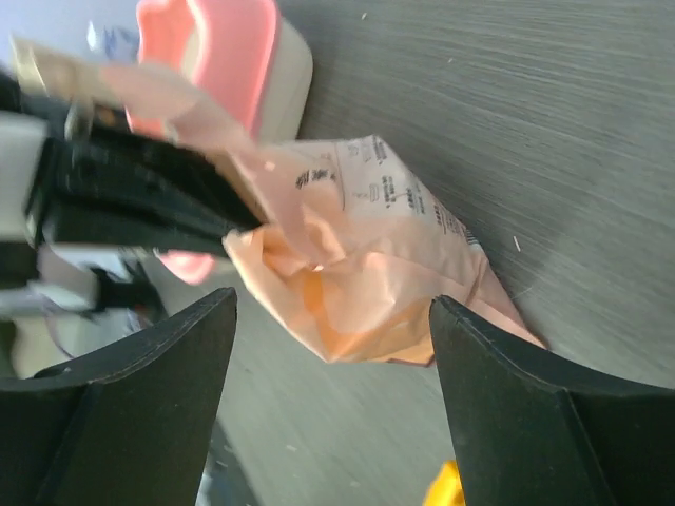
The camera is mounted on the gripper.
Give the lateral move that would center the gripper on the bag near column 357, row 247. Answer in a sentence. The off-center distance of the bag near column 357, row 247 from the gripper centerline is 0.5 inches to the right.
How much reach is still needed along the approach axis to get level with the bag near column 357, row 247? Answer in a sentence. The forward distance from the fingertips along the approach axis to the bag near column 357, row 247 is 3.2 inches.
